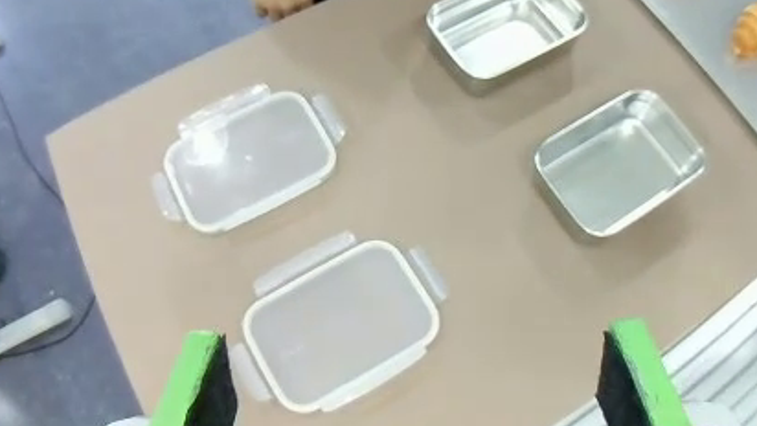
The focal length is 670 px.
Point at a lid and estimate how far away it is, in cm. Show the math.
Position in the image: (256, 149)
Opposite edges: (173, 192), (334, 111)
Size in the image = √((334 − 173)² + (192 − 111)²) = 180 px
Actual size ≈ 21.2 cm
Depth = focal length × actual size ÷ size in the image = 670 × 21.2 ÷ 180 = 78.9 cm
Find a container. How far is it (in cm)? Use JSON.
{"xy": [623, 158], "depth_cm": 77.7}
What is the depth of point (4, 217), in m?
1.65
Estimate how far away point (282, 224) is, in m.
0.73
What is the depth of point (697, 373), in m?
0.79
